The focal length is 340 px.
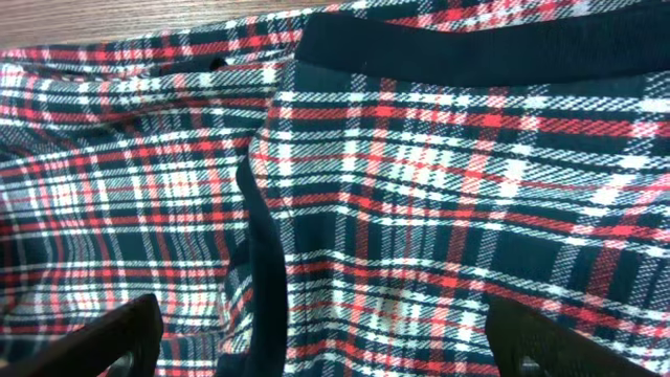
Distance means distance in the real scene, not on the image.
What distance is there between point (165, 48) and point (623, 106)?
0.470ft

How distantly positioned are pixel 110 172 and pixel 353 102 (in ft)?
0.380

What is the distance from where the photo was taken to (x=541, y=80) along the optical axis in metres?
0.078

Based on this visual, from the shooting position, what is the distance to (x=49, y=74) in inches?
5.18

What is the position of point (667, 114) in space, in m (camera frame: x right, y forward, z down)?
(0.068, 0.069, -0.015)

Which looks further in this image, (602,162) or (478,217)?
(478,217)

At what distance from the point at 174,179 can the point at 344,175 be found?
0.244ft

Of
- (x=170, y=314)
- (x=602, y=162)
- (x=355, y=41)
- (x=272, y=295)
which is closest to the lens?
(x=602, y=162)

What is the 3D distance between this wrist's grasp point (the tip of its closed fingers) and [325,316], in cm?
3.1

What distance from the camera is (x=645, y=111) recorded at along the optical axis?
0.228ft

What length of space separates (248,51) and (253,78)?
0.021m

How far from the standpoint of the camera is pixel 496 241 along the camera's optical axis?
0.325 ft

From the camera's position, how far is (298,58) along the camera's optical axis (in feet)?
0.324

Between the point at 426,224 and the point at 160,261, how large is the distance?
12.1 cm

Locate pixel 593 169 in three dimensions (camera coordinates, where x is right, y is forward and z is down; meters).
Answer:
(0.059, 0.076, -0.004)

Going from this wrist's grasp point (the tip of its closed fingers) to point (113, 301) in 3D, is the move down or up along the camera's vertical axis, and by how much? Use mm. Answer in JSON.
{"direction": "down", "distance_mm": 22}

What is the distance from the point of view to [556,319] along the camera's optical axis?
0.097m

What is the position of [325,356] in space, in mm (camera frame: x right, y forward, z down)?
(-2, 122, 61)

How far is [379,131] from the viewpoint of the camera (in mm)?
104

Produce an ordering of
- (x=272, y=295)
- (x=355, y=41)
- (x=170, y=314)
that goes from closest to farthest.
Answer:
(x=355, y=41)
(x=272, y=295)
(x=170, y=314)

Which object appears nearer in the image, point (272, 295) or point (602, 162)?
point (602, 162)

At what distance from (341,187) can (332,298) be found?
0.042 m

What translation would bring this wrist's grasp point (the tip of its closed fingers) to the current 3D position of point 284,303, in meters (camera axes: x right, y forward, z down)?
(-0.016, 0.021, 0.005)

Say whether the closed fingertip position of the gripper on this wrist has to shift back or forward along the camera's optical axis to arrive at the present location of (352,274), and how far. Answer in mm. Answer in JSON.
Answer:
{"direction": "forward", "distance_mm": 25}

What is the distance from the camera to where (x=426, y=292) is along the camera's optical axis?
10.9 cm

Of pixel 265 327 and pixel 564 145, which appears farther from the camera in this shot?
pixel 265 327

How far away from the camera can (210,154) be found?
0.132m
